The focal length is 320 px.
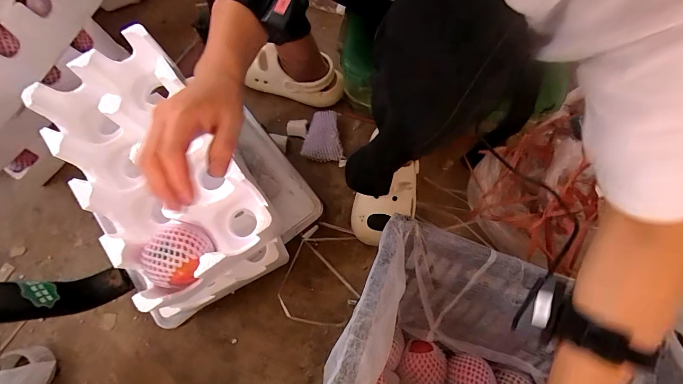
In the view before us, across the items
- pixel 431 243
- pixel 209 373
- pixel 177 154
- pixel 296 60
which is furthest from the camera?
pixel 296 60

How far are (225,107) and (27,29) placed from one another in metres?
0.500

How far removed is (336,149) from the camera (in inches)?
27.08

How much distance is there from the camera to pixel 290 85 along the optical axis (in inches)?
26.82

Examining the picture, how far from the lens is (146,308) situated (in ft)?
1.185

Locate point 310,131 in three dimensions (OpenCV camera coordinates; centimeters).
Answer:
(-6.7, -12.9, 68.3)

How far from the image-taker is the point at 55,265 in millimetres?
637

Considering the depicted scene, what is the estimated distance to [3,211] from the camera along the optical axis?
69.1 cm

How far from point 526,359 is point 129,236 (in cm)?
60.9

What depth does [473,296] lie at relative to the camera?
45.2 cm

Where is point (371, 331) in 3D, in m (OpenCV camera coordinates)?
(0.028, 0.129, 0.293)

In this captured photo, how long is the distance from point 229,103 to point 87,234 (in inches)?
23.73

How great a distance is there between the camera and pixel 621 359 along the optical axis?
0.276m

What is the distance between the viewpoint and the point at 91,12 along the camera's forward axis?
58.7 centimetres

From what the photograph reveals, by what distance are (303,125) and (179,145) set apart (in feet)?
1.588

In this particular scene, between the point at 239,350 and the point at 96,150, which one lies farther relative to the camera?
the point at 239,350

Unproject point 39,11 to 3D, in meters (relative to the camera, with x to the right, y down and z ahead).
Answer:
(-0.496, -0.297, 0.522)

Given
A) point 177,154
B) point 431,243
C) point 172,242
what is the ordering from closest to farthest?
point 177,154 → point 172,242 → point 431,243

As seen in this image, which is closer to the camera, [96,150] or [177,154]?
[177,154]

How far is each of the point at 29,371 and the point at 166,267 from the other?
1.191 ft

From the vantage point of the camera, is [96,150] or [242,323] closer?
[96,150]

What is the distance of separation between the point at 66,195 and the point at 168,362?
415mm

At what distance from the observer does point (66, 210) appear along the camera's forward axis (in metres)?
0.681
